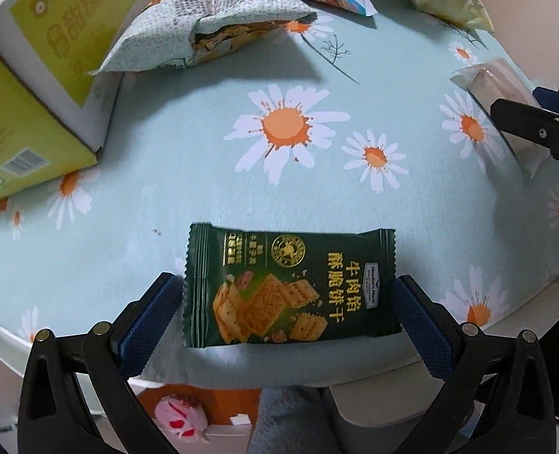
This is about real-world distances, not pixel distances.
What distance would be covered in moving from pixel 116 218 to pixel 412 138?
17.8 centimetres

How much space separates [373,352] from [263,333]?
0.054 metres

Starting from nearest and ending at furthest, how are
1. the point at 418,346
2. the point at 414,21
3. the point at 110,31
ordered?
the point at 418,346, the point at 110,31, the point at 414,21

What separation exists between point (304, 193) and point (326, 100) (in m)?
0.061

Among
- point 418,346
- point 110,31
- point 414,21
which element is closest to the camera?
point 418,346

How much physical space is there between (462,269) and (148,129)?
20.3 centimetres

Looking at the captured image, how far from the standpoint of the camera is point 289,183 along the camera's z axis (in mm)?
120

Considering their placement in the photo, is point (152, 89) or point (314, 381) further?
point (152, 89)

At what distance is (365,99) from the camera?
0.131m

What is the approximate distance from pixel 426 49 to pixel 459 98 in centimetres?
5.4

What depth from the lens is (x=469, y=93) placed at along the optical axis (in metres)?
0.133

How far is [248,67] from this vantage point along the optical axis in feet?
0.445

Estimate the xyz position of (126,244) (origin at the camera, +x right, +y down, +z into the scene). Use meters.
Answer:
(-0.081, 0.011, 0.113)

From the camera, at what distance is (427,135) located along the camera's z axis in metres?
0.126

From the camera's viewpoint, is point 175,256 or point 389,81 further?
point 389,81

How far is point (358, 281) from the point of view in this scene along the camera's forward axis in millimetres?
106

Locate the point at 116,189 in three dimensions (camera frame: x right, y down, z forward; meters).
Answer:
(-0.095, -0.020, 0.120)

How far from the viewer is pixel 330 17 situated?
0.147m

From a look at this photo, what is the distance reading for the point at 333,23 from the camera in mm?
145

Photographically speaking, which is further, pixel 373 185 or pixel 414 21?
pixel 414 21

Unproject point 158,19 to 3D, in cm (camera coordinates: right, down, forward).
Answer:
(-6.5, -10.7, 8.3)

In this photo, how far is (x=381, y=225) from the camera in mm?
116

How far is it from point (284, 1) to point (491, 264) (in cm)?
19.1
